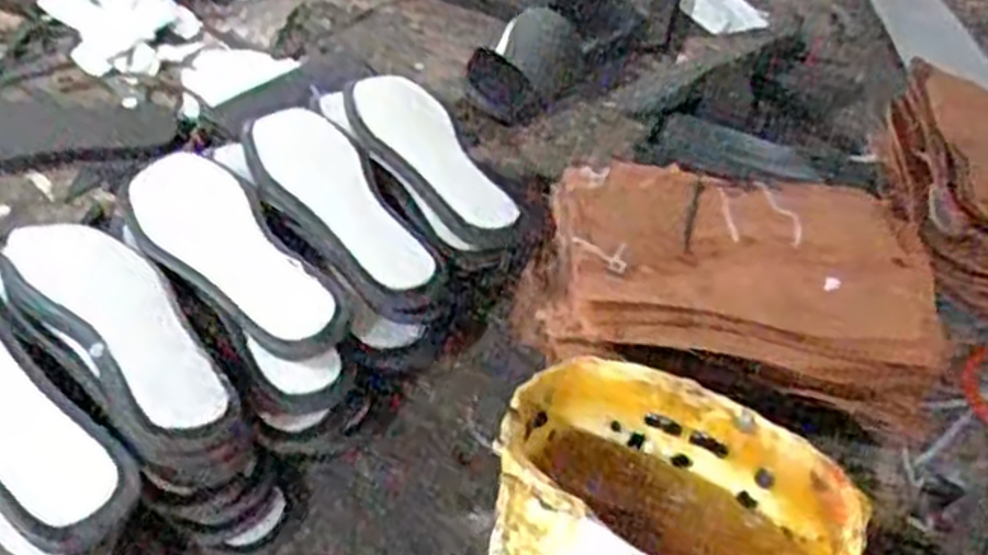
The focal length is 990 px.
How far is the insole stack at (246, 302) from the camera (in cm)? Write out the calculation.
Edges: (154, 159), (347, 444)
Physical span ≈ 24.1 cm
Apparent span = √((347 - 154)² + (444 - 159)²) = 344 px
Depth = focal length × physical span / apparent span = 990 × 24.1 / 344 = 69.4 cm
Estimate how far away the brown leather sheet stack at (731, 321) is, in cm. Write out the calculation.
Edges: (526, 269), (944, 368)
Physical span ≈ 33.1 cm
Apparent span = √((944 - 526)² + (368 - 269)²) = 430 px
Depth = focal length × physical span / apparent span = 990 × 33.1 / 430 = 76.2 cm
